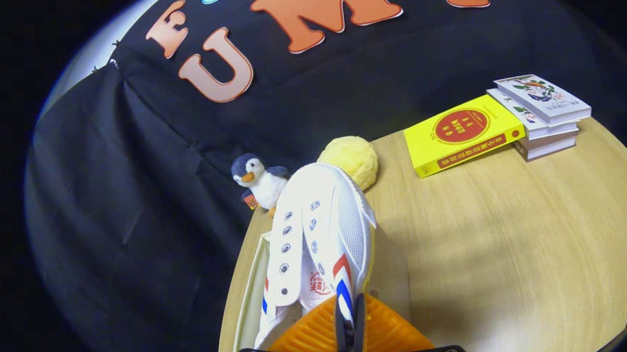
**Question:** Which sits closer to the camera, the yellow fuzzy ball seen at (352, 157) or the spot at pixel (340, 257), in this frame?
**Answer:** the spot at pixel (340, 257)

**Question:** Which sits closer to the camera, the round light wood table seen at (520, 243) or the red circle seen at (462, 134), in this frame?
**Answer:** the round light wood table

**Question:** Which sits closer to the camera, the spot at pixel (503, 294) or the spot at pixel (454, 221), in this frame?
**Answer:** the spot at pixel (503, 294)

**Question:** Which sits closer to the camera, the spot at pixel (247, 47) or the spot at pixel (389, 335), in this frame?
**Answer:** the spot at pixel (389, 335)

**Question:** Which sits closer to the camera, the spot at pixel (446, 132) or the spot at pixel (457, 223), in this frame?
**Answer:** the spot at pixel (457, 223)

